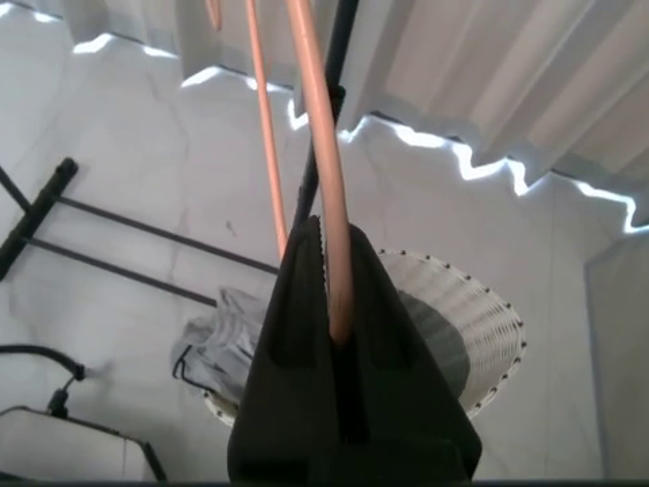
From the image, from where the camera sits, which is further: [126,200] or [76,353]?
[126,200]

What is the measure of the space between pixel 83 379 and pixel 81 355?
0.059 metres

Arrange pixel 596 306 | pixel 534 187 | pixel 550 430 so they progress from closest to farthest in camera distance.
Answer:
pixel 550 430 → pixel 596 306 → pixel 534 187

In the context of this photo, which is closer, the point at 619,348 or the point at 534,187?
the point at 619,348

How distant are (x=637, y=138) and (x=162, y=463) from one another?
1.528 m

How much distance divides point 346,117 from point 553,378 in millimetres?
961

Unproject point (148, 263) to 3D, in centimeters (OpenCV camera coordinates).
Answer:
(-48.0, 5.3, 114.9)

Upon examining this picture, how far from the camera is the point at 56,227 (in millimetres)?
1147

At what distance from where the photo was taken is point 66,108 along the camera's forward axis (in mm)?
1332

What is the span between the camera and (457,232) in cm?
137.4

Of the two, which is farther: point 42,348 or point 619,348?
point 619,348

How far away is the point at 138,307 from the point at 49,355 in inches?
9.18

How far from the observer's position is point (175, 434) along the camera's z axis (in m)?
0.979

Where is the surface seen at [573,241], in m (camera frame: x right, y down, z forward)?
(0.784, -0.006, 1.440)

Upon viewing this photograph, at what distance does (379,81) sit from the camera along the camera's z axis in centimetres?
132.3

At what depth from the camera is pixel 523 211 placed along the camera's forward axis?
1457mm

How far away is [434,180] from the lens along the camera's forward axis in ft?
4.758

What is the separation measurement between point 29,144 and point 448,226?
1.306 m

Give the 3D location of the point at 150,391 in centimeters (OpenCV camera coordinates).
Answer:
(-41.6, 35.5, 101.0)

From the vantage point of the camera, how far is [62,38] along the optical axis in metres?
1.460

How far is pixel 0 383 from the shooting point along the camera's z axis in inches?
37.46

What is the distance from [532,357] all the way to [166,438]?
3.178 feet

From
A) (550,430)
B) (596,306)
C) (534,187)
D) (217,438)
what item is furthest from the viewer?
(534,187)
